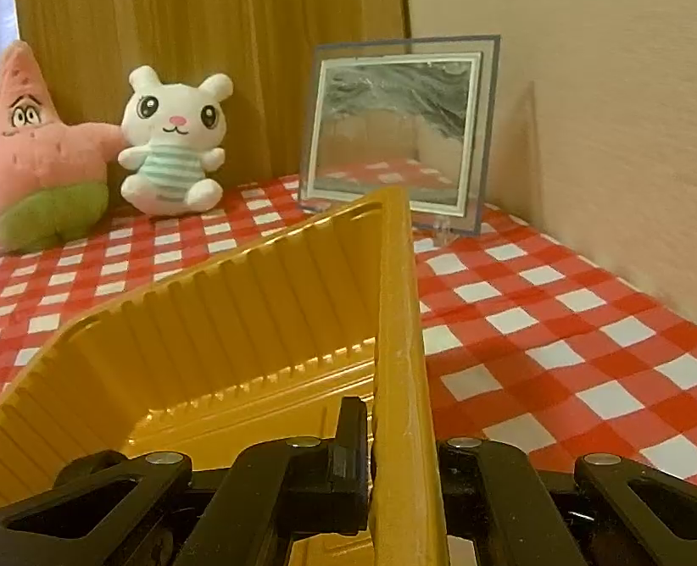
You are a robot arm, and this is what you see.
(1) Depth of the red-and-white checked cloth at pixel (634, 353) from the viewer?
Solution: About 33.5 cm.
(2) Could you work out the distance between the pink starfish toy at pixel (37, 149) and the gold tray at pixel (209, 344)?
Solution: Close to 46.5 cm.
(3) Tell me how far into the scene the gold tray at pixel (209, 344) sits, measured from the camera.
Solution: Roughly 29.0 cm from the viewpoint.
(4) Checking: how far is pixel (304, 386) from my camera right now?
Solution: About 27.6 cm from the camera.
